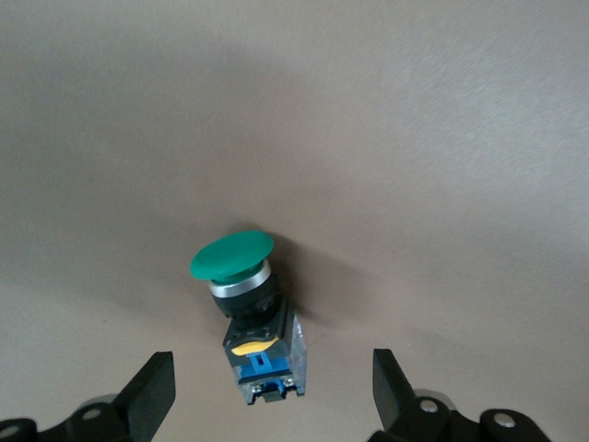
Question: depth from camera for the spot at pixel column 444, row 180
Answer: 16.2 cm

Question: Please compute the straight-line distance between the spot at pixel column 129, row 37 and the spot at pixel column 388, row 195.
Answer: 13.2 cm

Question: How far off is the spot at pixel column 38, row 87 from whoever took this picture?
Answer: 15.7 cm

